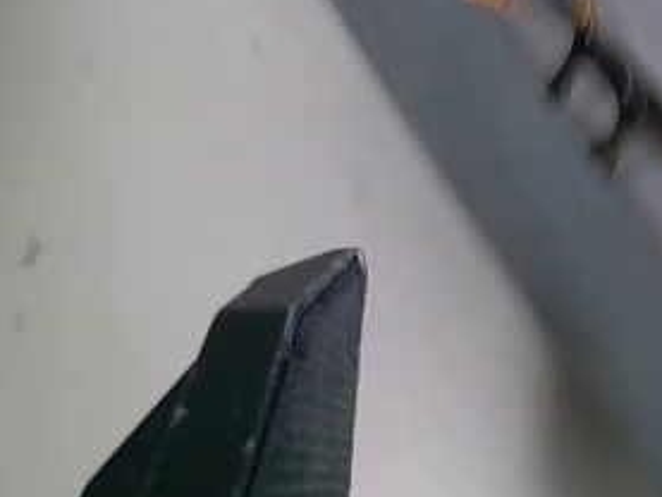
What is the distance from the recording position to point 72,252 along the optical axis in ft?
0.61

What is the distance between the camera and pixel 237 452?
66 millimetres

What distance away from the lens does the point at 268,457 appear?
0.07 metres

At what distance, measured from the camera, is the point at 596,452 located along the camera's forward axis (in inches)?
6.41

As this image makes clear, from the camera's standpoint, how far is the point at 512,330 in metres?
0.18

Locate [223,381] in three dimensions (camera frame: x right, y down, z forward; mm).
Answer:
(-8, 10, 72)

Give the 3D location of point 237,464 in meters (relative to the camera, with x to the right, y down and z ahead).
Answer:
(-0.006, 0.014, 0.065)

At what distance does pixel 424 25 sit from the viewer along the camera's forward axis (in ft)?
0.62

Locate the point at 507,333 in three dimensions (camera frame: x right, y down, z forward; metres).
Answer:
(0.033, 0.016, 0.176)

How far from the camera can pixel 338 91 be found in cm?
20.6

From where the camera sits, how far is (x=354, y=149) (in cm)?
19.9

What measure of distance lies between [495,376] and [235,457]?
11.2 centimetres

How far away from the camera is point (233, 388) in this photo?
7.1 cm
